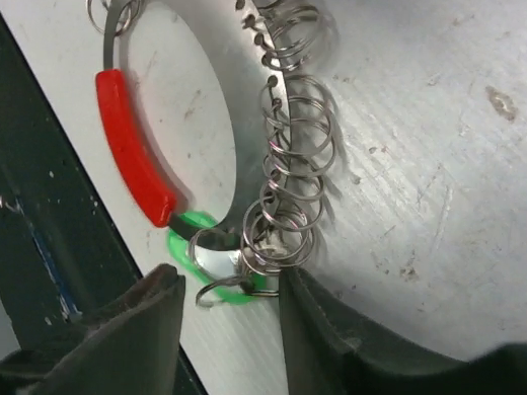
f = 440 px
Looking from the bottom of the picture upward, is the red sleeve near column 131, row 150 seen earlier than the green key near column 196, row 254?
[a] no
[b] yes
a
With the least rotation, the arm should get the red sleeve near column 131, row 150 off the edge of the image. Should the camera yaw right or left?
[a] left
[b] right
b
